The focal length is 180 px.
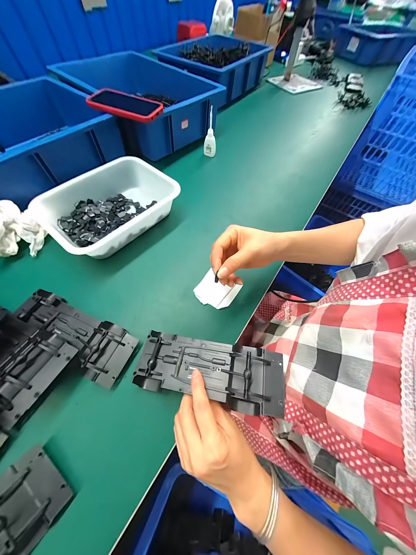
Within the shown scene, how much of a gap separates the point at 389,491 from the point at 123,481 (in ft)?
0.856

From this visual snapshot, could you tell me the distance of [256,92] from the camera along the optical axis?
2.854 ft

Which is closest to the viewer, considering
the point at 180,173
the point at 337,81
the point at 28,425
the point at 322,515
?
the point at 28,425

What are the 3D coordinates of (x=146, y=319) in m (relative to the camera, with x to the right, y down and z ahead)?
(-0.104, 0.071, 0.308)

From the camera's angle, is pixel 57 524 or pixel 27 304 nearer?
pixel 57 524

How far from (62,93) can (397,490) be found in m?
0.970

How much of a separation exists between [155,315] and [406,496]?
314 mm

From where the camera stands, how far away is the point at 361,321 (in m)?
0.197

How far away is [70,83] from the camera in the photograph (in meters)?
0.524

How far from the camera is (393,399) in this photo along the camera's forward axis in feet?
0.508

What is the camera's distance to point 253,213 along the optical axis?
59.30 inches

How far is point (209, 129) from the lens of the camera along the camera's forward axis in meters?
0.505

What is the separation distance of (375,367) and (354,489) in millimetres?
104

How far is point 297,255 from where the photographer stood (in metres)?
0.306

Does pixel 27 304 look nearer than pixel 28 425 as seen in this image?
No

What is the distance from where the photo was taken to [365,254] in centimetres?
28.0

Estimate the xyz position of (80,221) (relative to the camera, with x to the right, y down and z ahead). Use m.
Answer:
(-0.270, -0.119, 0.386)

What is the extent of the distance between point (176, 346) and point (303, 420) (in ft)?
0.587

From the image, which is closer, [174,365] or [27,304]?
[174,365]

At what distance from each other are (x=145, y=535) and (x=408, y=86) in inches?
64.18

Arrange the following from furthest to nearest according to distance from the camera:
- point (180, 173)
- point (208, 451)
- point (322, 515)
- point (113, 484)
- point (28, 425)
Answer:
point (180, 173)
point (322, 515)
point (28, 425)
point (113, 484)
point (208, 451)

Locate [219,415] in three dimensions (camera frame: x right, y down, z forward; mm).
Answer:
(13, 169, 223)

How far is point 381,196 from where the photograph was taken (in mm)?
1070
